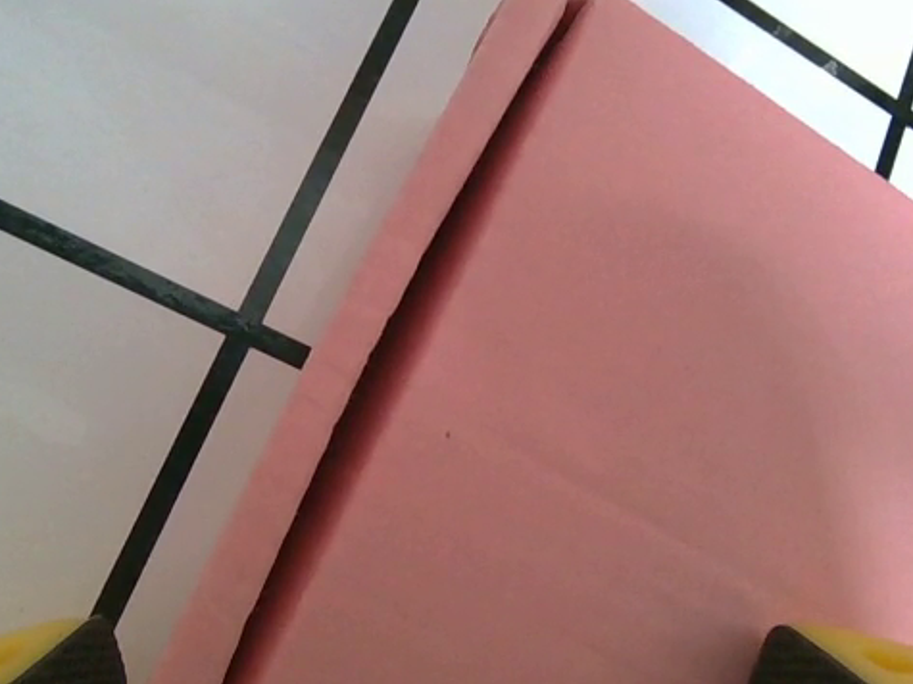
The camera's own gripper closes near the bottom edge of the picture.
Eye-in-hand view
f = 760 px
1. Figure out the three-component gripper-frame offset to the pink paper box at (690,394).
3.2 cm right, 2.8 cm up, 1.6 cm forward
